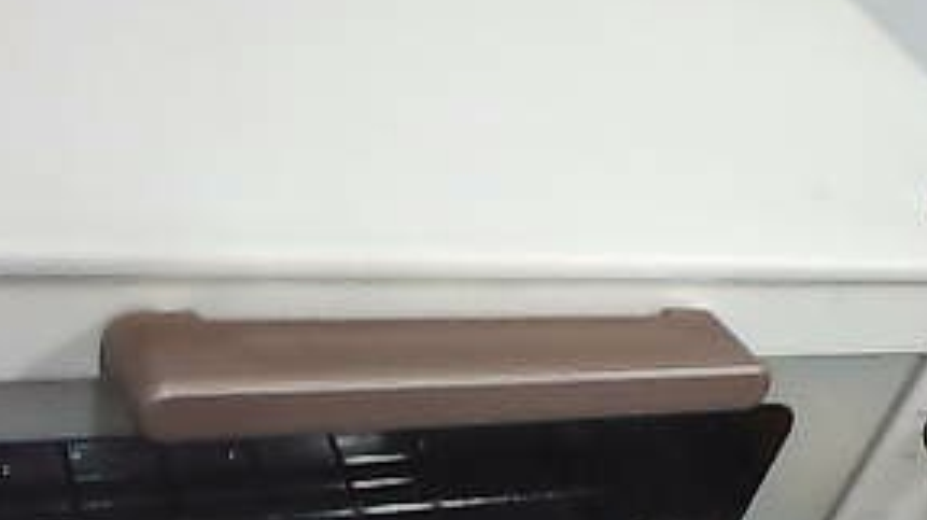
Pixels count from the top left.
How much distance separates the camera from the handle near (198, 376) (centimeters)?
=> It's 24.9cm away.
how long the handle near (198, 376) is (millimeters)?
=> Roughly 132mm at its longest.
